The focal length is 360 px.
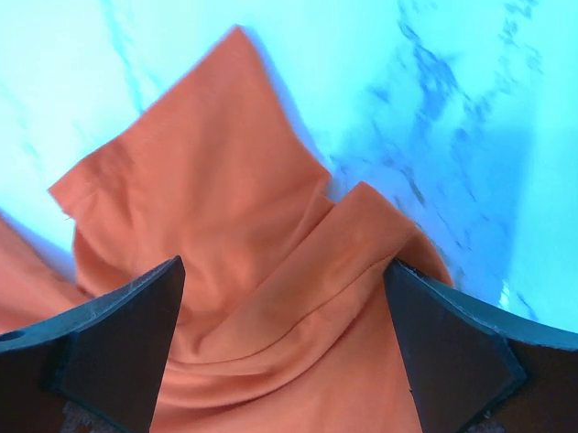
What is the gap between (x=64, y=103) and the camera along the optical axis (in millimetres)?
216

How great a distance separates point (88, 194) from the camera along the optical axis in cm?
21.5

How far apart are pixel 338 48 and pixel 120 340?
0.137 meters

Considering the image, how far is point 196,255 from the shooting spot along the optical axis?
7.25 inches

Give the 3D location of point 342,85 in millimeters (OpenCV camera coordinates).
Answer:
(23, -56, 154)

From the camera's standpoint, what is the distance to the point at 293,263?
0.155 metres

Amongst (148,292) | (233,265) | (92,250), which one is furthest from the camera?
(92,250)

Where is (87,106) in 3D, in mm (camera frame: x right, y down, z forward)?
(-119, -65, 210)

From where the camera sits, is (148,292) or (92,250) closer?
(148,292)

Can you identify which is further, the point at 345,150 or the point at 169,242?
the point at 169,242

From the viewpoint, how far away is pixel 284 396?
17.1 cm

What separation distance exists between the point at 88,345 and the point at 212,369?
111 millimetres

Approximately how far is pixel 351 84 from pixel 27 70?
0.209 m

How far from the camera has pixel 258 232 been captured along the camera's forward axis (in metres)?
0.171

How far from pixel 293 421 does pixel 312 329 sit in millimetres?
52

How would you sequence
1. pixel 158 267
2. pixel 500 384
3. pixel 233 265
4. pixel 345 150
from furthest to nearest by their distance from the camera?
pixel 233 265 > pixel 345 150 > pixel 158 267 > pixel 500 384

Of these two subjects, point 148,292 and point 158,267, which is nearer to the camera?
point 148,292

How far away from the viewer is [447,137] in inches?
5.56

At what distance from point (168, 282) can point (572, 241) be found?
14.8 centimetres

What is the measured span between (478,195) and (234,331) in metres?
0.121

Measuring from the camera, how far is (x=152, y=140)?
19.4 centimetres

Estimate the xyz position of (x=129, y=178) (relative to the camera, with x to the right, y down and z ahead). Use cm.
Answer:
(-9.0, -2.2, 20.2)

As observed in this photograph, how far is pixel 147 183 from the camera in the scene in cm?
19.8
